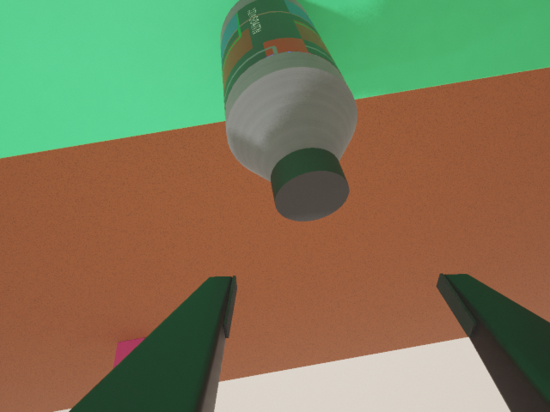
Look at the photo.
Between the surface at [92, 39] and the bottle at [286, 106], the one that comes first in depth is the bottle at [286, 106].
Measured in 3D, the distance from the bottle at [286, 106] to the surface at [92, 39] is 0.5 feet.
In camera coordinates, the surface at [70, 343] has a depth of 7.7 feet.
